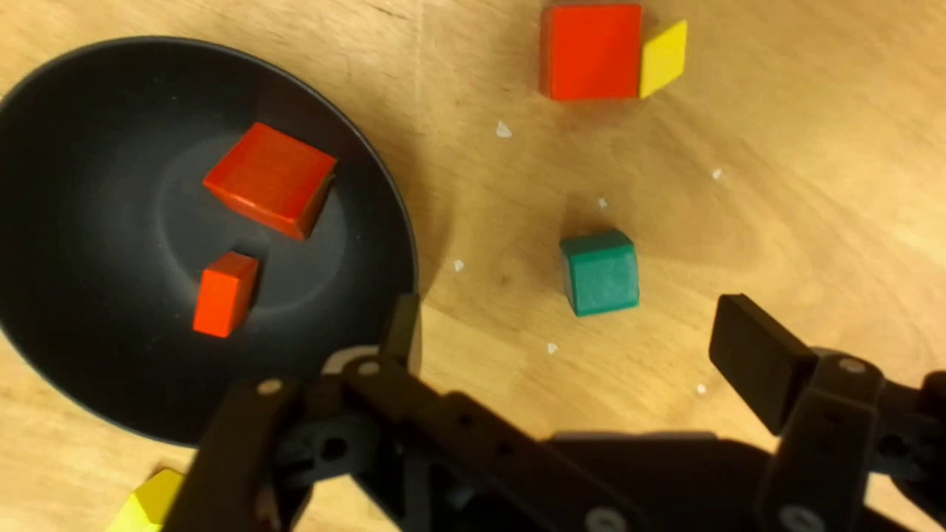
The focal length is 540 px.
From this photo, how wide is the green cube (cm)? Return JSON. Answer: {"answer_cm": 3.6}
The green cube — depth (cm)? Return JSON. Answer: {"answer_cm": 26.2}
